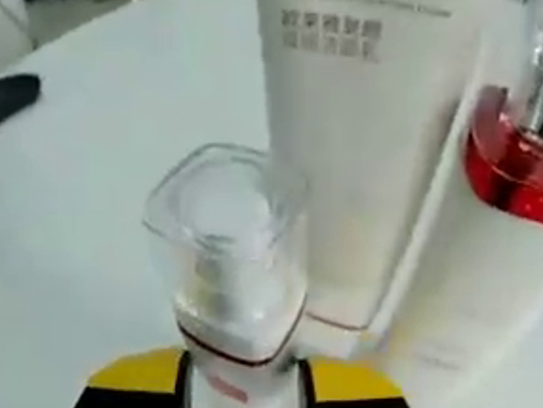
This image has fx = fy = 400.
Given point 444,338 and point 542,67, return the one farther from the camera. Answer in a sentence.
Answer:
The farther one is point 444,338.
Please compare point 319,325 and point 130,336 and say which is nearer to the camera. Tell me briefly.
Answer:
Point 319,325.
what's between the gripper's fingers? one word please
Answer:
bottle
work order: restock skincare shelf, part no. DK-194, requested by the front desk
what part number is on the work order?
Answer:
the part number is DK-194.
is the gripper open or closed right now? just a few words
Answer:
closed around a bottle
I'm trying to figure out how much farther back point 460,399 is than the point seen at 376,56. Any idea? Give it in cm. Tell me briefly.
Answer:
About 7.7 centimetres.
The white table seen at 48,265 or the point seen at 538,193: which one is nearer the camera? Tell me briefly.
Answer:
The point seen at 538,193.
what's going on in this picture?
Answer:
a gripper with yellow and black fingers is at a small clear-capped bottle on a white surface, with other white and red cosmetic-looking containers beside it.
